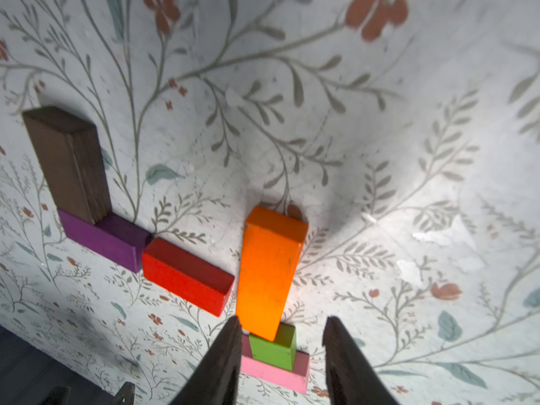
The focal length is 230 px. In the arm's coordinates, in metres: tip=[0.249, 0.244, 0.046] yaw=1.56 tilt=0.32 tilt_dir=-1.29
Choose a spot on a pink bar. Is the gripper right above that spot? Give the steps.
Pink bar: pixel (293, 380)
Where the gripper would land: (309, 260)
Offset right in the picture ~ -0.003 m
Offset up in the picture ~ -0.107 m
Picture right, in the arm's axes = (cos(yaw), sin(yaw)) = (cos(1.56), sin(1.56)) = (0.011, 1.000)
Picture up, in the arm's axes = (-sin(yaw), cos(yaw)) = (-1.000, 0.011)
Move = offset right * picture right + offset up * picture up = -0.003 * (0.011, 1.000) + (-0.107) * (-1.000, 0.011) = (0.107, -0.004) m
Goal = tip + move = (0.249, 0.244) + (0.107, -0.004) = (0.356, 0.240) m
Distance to move = sqrt(0.107**2 + (-0.004)**2) = 0.107 m
Lined up (within 0.02 m)? 0.107 >= 0.02, so no
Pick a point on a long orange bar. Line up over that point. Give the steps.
Long orange bar: pixel (274, 234)
Where the gripper would land: (309, 260)
Offset right in the picture ~ -0.014 m
Offset up in the picture ~ 0.025 m
Picture right, in the arm's axes = (cos(yaw), sin(yaw)) = (cos(1.56), sin(1.56)) = (0.011, 1.000)
Picture up, in the arm's axes = (-sin(yaw), cos(yaw)) = (-1.000, 0.011)
Move = offset right * picture right + offset up * picture up = -0.014 * (0.011, 1.000) + 0.025 * (-1.000, 0.011) = (-0.025, -0.014) m
Goal = tip + move = (0.249, 0.244) + (-0.025, -0.014) = (0.224, 0.230) m
Distance to move = sqrt((-0.025)**2 + (-0.014)**2) = 0.029 m
Lined up before the move (within 0.02 m)? 0.029 >= 0.02, so no
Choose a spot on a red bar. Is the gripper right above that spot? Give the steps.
Red bar: pixel (173, 269)
Where the gripper would land: (309, 260)
Offset right in the picture ~ -0.084 m
Offset up in the picture ~ -0.019 m
Picture right, in the arm's axes = (cos(yaw), sin(yaw)) = (cos(1.56), sin(1.56)) = (0.011, 1.000)
Picture up, in the arm's axes = (-sin(yaw), cos(yaw)) = (-1.000, 0.011)
Move = offset right * picture right + offset up * picture up = -0.084 * (0.011, 1.000) + (-0.019) * (-1.000, 0.011) = (0.018, -0.084) m
Goal = tip + move = (0.249, 0.244) + (0.018, -0.084) = (0.267, 0.160) m
Distance to move = sqrt(0.018**2 + (-0.084)**2) = 0.086 m
Lined up (within 0.02 m)? 0.086 >= 0.02, so no
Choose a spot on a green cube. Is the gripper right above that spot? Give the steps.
Green cube: pixel (277, 353)
Where the gripper would land: (309, 260)
Offset right in the picture ~ -0.015 m
Offset up in the picture ~ -0.077 m
Picture right, in the arm's axes = (cos(yaw), sin(yaw)) = (cos(1.56), sin(1.56)) = (0.011, 1.000)
Picture up, in the arm's axes = (-sin(yaw), cos(yaw)) = (-1.000, 0.011)
Move = offset right * picture right + offset up * picture up = -0.015 * (0.011, 1.000) + (-0.077) * (-1.000, 0.011) = (0.077, -0.016) m
Goal = tip + move = (0.249, 0.244) + (0.077, -0.016) = (0.326, 0.228) m
Distance to move = sqrt(0.077**2 + (-0.016)**2) = 0.079 m
Lined up (within 0.02 m)? 0.079 >= 0.02, so no
